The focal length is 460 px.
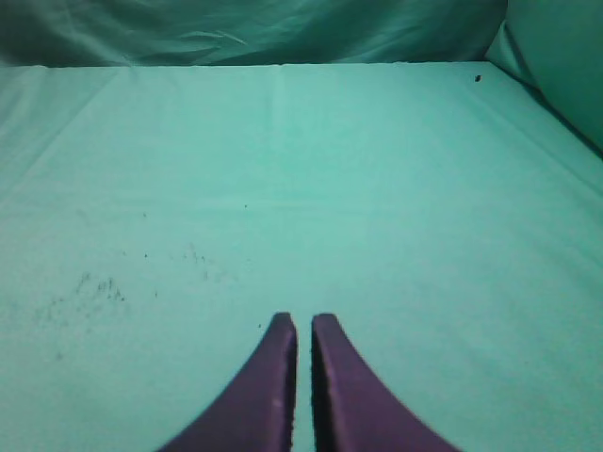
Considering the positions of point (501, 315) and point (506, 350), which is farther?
point (501, 315)

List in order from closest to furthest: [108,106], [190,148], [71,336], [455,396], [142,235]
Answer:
[455,396]
[71,336]
[142,235]
[190,148]
[108,106]

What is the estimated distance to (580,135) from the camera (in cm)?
45.9

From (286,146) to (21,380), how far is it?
11.83 inches

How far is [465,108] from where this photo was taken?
1.705 ft

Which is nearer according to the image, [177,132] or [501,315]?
[501,315]

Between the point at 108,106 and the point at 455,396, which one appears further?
the point at 108,106

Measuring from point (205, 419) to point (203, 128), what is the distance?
1.540ft

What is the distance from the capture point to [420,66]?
2.047 feet

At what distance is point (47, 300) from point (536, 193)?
15.07 inches

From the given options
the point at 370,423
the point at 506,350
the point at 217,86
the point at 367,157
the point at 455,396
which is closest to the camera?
the point at 370,423

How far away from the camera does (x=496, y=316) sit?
0.955 feet

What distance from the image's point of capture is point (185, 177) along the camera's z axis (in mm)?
435

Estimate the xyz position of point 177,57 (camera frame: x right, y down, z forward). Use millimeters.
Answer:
(-189, -227, 698)

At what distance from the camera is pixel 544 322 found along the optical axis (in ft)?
0.938

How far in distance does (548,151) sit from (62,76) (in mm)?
621

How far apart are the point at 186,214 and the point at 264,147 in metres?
0.123

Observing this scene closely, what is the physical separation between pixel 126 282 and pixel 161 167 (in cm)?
15.5

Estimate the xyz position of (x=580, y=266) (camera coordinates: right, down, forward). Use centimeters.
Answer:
(19.1, 3.9, 32.1)

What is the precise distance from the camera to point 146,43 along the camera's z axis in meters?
0.691

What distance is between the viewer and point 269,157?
17.98 inches

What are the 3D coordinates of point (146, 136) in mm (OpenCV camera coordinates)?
(-170, -79, 503)

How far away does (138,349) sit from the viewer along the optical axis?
0.282 metres
